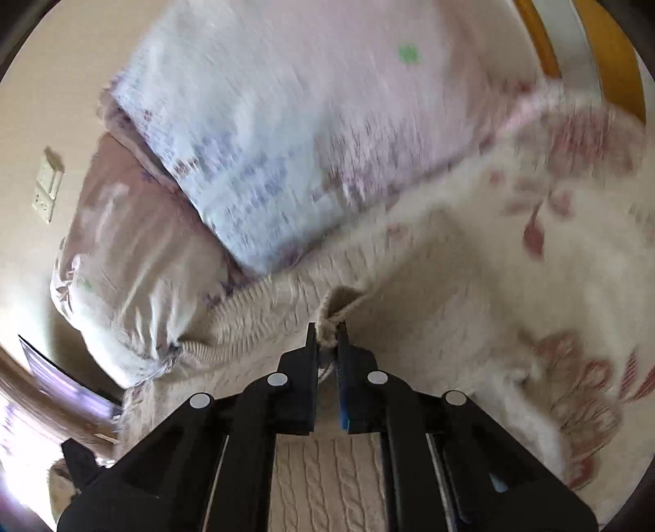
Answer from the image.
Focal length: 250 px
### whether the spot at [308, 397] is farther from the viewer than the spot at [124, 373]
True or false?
False

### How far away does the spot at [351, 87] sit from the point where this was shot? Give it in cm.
18.4 cm

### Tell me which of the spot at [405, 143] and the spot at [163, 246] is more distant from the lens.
The spot at [163, 246]

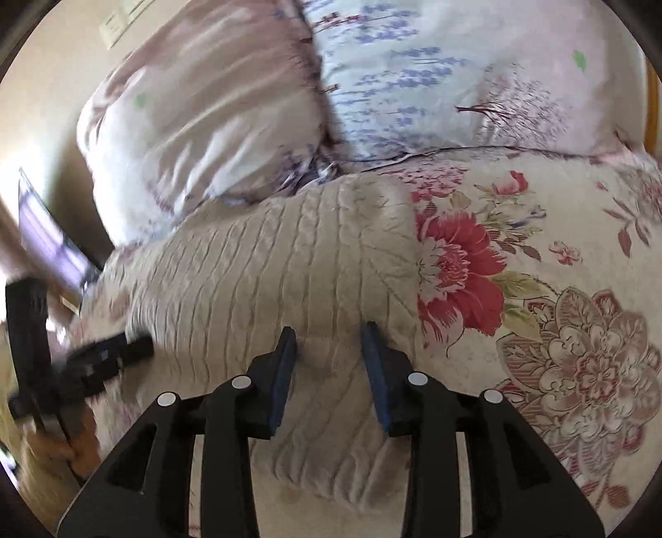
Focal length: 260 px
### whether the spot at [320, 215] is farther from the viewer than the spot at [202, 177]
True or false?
False

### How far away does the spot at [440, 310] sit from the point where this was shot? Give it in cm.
15.0 cm

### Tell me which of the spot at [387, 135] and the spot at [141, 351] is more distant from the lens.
The spot at [387, 135]

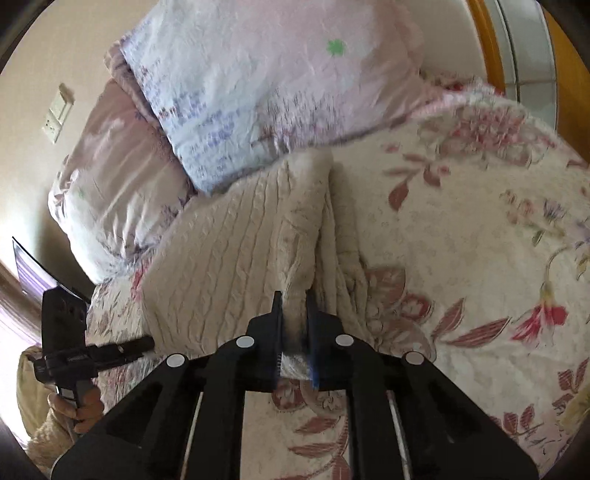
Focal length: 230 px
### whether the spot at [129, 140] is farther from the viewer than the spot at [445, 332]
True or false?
True

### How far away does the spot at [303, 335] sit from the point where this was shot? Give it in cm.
9.9 cm

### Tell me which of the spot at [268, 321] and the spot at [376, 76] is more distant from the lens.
The spot at [376, 76]

